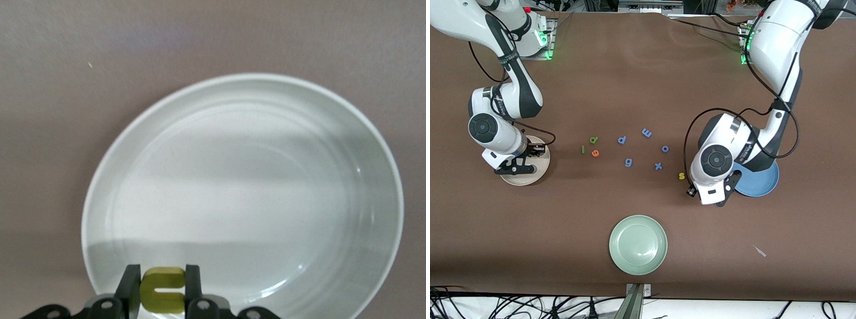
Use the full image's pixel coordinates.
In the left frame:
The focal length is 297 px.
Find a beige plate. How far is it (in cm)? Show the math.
Pixel: (243, 213)
Edge pixels: (100, 163), (402, 233)
Span in the image = √((402 - 100)² + (233 - 163)²) = 310 px
Actual span ≈ 18.9 cm
Depth = focal length × actual span / span in the image = 297 × 18.9 / 310 = 18.1 cm
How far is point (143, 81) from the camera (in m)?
0.179
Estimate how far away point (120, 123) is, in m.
0.186
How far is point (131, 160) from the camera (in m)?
0.180
